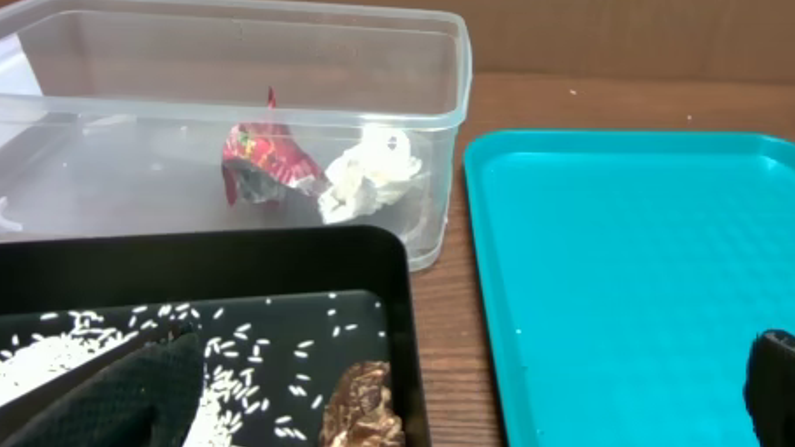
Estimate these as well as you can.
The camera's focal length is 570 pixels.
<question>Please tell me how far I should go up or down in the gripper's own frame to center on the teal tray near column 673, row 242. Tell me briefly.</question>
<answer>It's 0.153 metres down.</answer>
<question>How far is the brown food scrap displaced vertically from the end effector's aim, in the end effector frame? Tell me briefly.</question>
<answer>You need 0.131 metres down.</answer>
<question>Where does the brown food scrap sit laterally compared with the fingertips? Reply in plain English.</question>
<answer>0.046 metres left to line up with the brown food scrap.</answer>
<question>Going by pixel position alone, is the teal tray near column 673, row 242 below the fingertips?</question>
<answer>No.</answer>
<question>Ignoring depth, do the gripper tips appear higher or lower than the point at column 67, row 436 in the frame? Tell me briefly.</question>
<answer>In the frame, the gripper tips appear higher than the point at column 67, row 436.</answer>
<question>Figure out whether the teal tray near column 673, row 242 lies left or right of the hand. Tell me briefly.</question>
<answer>For the teal tray near column 673, row 242, it's right.</answer>
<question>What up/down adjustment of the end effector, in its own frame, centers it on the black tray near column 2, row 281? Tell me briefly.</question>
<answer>Move the gripper 0.109 metres down.</answer>
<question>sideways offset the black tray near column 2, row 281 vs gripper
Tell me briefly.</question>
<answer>0.235 metres left, more or less.</answer>
